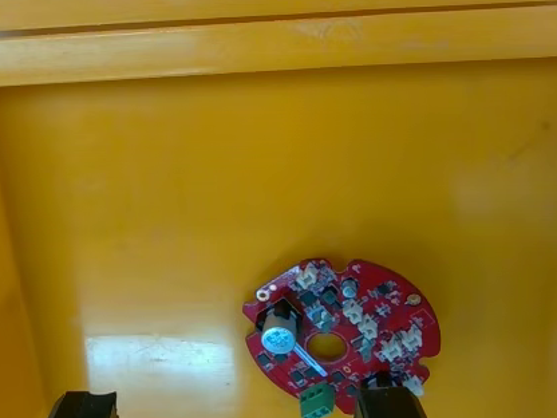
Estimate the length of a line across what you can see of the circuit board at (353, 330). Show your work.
Real size ≈ 9.1 cm
Edge pixels: (253, 359), (431, 309)
Size in the image = √((431 - 253)² + (359 - 309)²) = 185 px
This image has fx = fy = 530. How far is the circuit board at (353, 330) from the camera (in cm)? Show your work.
Distance = focal length · real size / size in the image = 530 · 9.1 / 185 = 26.1 cm
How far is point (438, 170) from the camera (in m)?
0.236
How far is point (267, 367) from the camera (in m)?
0.267
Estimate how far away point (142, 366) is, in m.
0.275
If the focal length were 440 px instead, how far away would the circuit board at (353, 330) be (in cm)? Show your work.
Distance = focal length · real size / size in the image = 440 · 9.1 / 185 = 21.6 cm
